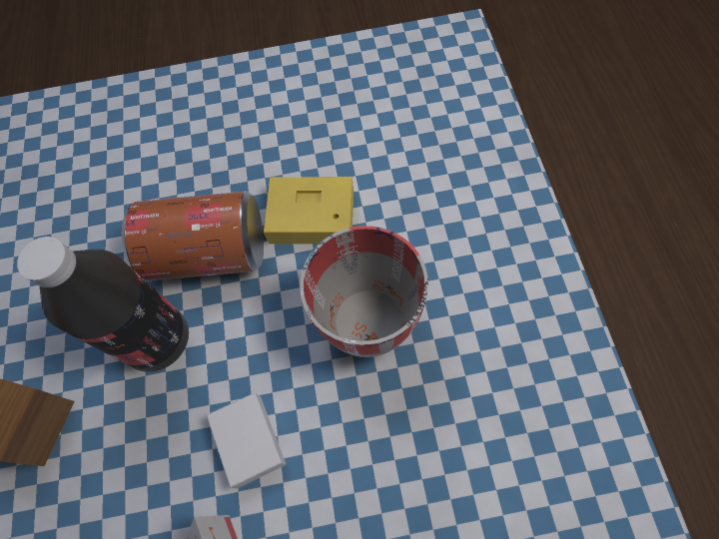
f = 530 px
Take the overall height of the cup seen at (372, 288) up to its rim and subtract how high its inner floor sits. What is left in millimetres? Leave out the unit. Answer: 93
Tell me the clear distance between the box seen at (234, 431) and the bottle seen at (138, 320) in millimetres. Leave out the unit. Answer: 66
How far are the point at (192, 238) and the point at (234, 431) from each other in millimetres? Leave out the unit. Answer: 166
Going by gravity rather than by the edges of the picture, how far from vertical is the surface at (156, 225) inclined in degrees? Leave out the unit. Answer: 81
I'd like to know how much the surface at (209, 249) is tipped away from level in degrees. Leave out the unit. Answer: 48
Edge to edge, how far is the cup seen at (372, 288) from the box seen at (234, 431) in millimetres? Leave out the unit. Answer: 76
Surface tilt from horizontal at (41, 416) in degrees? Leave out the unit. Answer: 90
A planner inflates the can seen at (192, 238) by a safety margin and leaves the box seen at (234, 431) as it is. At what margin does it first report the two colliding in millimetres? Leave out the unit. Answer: 109
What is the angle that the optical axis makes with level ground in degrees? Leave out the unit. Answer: 66
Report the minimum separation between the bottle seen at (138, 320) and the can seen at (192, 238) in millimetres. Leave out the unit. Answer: 13
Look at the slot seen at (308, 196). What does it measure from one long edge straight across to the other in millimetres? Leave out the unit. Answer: 13
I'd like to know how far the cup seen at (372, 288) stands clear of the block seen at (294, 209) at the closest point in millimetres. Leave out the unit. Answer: 41
